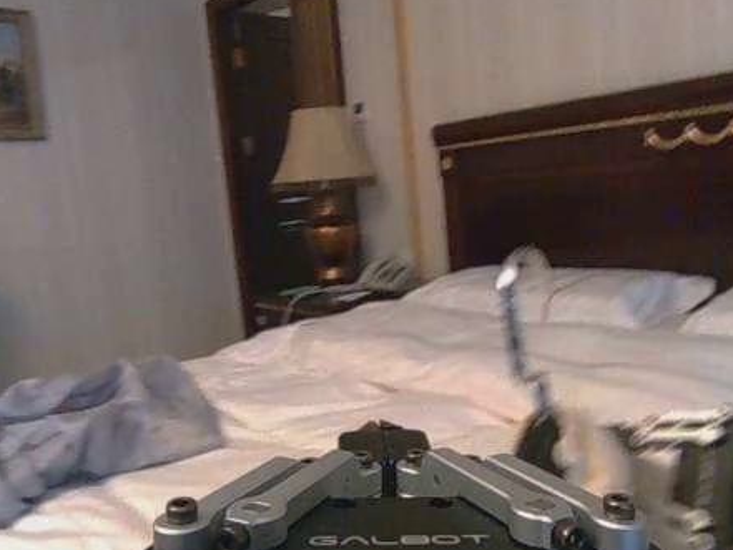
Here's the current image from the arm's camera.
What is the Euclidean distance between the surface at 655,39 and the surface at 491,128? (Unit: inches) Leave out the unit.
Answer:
23.0
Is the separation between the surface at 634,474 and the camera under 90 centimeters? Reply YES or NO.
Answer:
YES.
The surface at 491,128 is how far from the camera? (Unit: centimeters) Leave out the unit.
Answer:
227.4
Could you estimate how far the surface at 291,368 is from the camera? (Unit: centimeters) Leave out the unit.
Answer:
153.8
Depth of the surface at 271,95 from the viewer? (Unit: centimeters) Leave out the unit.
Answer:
367.6
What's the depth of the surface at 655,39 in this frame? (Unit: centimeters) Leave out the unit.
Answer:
186.0
